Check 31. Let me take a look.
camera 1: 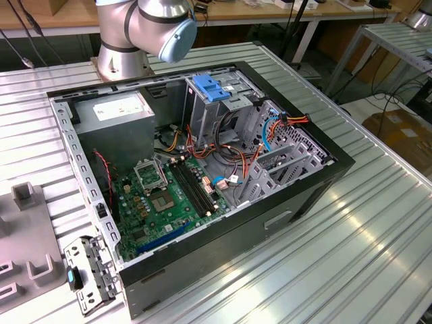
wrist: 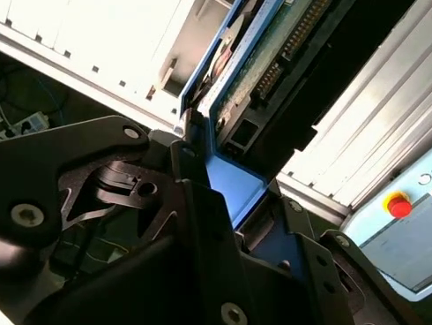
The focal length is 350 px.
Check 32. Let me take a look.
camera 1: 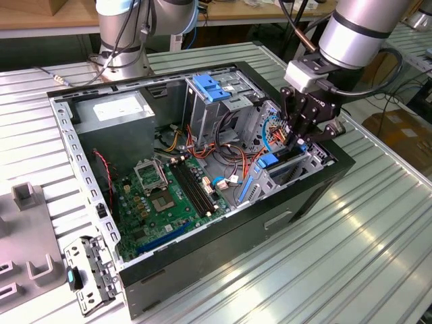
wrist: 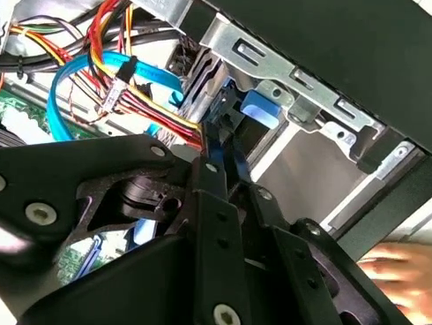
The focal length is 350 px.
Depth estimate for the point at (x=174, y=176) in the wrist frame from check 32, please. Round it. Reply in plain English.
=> 0.12 m or so.
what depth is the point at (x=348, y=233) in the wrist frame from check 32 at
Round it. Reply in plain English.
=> Roughly 0.17 m from the viewpoint.
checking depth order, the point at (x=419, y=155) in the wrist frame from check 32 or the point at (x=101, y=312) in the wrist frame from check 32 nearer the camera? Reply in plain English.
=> I'd say the point at (x=101, y=312) in the wrist frame from check 32.
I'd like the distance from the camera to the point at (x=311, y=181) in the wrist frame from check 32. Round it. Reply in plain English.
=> 0.23 m from the camera.
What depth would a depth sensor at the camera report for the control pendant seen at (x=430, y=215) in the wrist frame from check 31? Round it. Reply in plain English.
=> It's 0.54 m away.
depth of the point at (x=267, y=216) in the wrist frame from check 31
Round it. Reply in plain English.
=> I'd say 0.13 m.
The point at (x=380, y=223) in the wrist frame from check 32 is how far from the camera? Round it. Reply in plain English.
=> Roughly 0.16 m from the viewpoint.
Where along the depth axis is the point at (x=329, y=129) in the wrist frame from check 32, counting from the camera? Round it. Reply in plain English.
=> Approximately 0.16 m.
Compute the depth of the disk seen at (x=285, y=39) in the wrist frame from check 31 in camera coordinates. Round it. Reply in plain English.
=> Close to 0.12 m.
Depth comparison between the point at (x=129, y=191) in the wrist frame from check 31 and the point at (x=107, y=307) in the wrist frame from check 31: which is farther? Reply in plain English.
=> The more distant is the point at (x=129, y=191) in the wrist frame from check 31.
